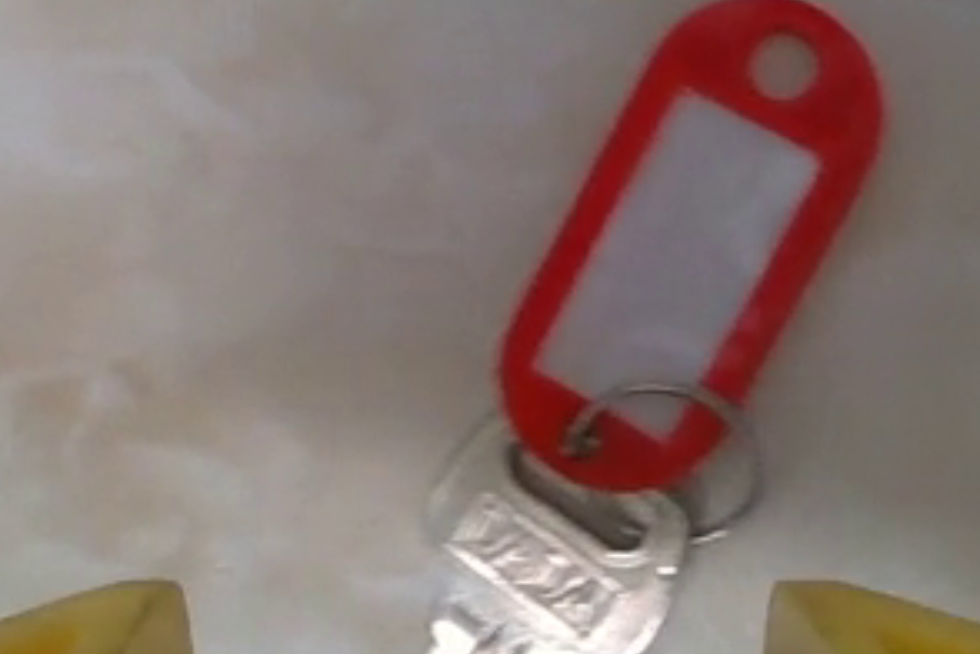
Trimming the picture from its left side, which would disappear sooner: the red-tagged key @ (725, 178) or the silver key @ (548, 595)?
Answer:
the silver key
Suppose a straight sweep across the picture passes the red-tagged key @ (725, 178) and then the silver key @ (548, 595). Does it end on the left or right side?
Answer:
left
